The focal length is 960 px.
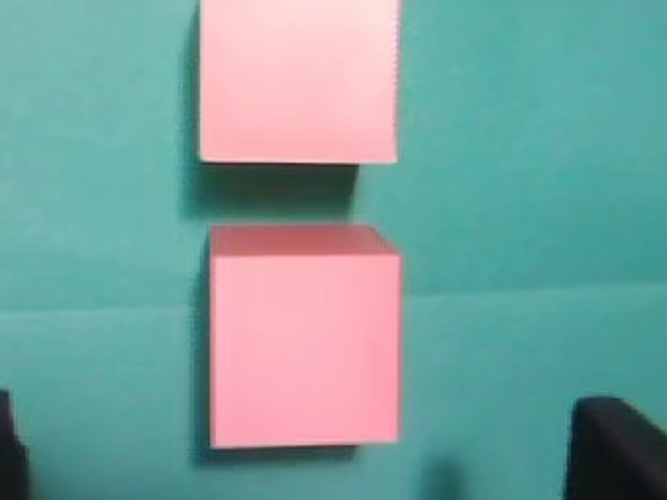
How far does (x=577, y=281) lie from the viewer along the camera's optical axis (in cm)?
18.9

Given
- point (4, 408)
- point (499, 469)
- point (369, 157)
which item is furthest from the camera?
point (499, 469)

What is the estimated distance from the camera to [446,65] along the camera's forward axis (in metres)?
0.18

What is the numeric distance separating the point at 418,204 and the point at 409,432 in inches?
1.75

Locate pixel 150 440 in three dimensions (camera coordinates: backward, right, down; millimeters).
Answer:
(-182, -34, 35)

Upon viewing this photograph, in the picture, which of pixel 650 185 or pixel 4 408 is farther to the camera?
pixel 650 185

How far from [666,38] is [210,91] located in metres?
0.09

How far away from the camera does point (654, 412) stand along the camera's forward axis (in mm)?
199

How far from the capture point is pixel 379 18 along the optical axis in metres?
0.14

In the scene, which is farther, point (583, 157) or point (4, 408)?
point (583, 157)

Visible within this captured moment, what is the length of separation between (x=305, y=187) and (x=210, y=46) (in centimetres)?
4.2

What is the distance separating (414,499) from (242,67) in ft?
0.31

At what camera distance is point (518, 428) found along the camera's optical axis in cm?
19.3

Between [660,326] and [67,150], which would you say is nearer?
[67,150]

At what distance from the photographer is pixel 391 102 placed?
0.15 m

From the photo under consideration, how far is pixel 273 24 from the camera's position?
14.3 cm

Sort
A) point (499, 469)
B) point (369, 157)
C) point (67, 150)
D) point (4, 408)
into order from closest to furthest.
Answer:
point (4, 408), point (369, 157), point (67, 150), point (499, 469)

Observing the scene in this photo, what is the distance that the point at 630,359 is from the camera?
195 mm

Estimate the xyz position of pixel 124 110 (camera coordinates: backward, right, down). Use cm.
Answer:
(-17.1, -3.8, -2.5)

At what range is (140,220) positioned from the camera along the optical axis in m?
0.17

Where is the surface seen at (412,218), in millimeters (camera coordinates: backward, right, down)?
(-182, 15, -6)

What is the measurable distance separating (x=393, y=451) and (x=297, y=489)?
20 mm

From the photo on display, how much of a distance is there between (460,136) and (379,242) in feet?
0.10
